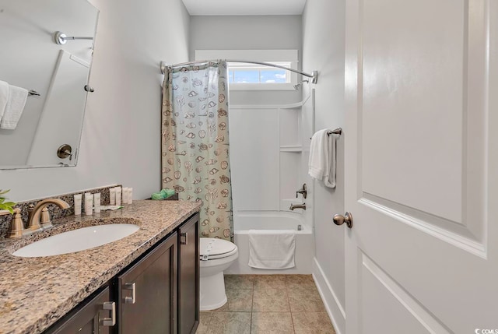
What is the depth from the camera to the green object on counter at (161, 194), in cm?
204.1
